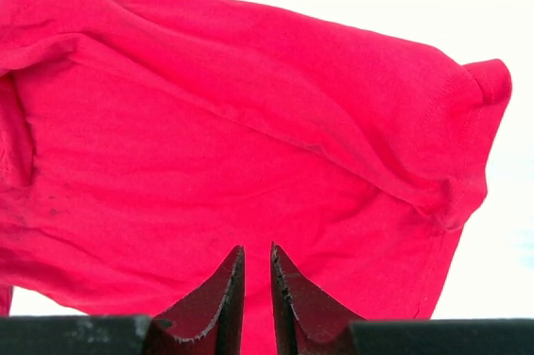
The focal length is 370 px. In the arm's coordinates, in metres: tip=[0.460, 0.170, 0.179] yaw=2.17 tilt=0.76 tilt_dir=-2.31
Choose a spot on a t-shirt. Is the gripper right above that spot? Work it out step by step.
T-shirt: pixel (188, 128)
Going straight down, the gripper lands at: (303, 194)
Gap right in the image ≈ -0.099 m
Gap up in the image ≈ 0.054 m
Image right, in the arm's axes = (cos(yaw), sin(yaw)) = (cos(2.17), sin(2.17)) = (-0.564, 0.826)
Image up, in the arm's axes = (-sin(yaw), cos(yaw)) = (-0.826, -0.564)
Move = gap right × image right + gap up × image up = -0.099 × (-0.564, 0.826) + 0.054 × (-0.826, -0.564) = (0.011, -0.112) m
Goal = tip + move = (0.460, 0.170) + (0.011, -0.112) = (0.471, 0.058) m
Distance to move = √(0.011² + (-0.112)²) = 0.113 m
Lined up (within 0.02 m)? 0.113 ≥ 0.02, so no
